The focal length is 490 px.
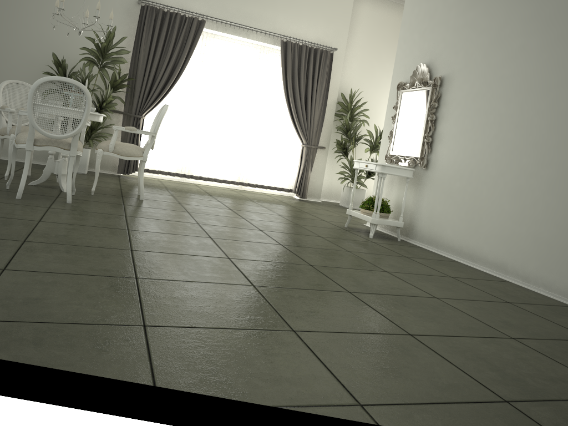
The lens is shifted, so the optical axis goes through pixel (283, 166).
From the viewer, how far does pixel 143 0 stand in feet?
23.8

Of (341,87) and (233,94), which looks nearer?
(233,94)

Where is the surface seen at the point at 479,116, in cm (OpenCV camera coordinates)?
(187, -48, 467)

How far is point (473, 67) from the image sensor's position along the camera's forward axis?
4850 millimetres

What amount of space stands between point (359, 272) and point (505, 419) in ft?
6.11

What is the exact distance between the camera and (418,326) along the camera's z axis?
7.88 ft

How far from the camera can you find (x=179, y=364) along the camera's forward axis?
5.20 ft

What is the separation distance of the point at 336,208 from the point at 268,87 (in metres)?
2.29

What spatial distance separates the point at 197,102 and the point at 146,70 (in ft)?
3.07

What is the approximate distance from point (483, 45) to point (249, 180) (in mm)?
4517

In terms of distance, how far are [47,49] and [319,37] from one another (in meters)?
4.30

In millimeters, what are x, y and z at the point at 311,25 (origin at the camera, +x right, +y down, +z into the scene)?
(471, -2416, 8397)

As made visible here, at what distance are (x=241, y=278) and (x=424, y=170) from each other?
320cm

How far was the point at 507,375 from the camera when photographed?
1964 millimetres

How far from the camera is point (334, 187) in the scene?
9.12 meters

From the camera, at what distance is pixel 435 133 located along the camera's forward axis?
5.26 meters

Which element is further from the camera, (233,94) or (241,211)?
(233,94)

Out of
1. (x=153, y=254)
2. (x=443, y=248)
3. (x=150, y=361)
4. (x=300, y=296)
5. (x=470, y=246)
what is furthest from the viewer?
(x=443, y=248)

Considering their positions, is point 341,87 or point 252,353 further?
point 341,87

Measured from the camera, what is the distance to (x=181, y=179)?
810cm

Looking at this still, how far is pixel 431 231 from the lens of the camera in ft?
16.7

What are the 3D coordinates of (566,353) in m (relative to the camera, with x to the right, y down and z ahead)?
(1.37, 0.90, 2.37)

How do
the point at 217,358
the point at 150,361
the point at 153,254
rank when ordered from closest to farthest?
1. the point at 150,361
2. the point at 217,358
3. the point at 153,254
